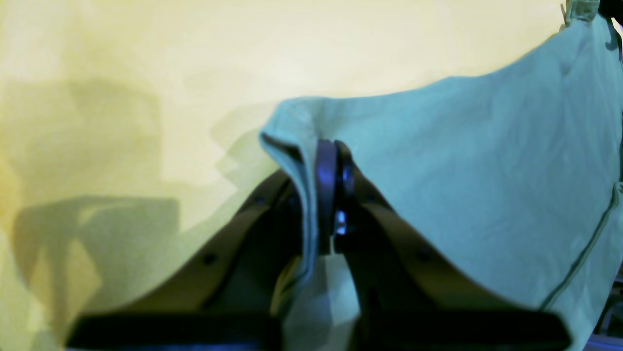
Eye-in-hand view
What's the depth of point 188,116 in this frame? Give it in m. About 0.12 m.
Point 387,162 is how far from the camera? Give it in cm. About 17 cm.
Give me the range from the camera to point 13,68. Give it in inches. About 4 in.
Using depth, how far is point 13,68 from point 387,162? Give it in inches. About 7 in.
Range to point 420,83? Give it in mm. About 182 mm.
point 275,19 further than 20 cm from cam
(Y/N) N.
